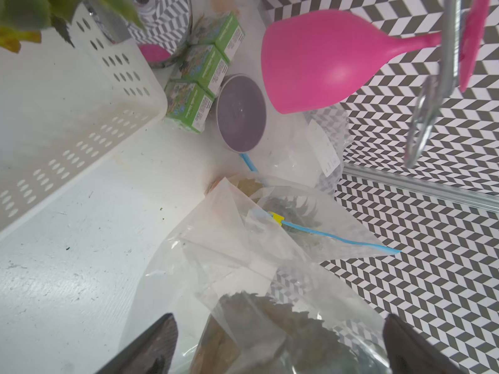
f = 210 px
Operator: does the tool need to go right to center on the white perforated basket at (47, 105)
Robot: No
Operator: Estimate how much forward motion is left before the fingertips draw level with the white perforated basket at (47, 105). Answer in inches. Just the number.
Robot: 7.0
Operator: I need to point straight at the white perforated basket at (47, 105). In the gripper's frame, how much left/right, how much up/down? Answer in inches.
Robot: left 9.1, up 2.7
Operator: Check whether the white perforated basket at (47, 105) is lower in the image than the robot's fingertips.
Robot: No
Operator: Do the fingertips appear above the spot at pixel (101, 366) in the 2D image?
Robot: Yes
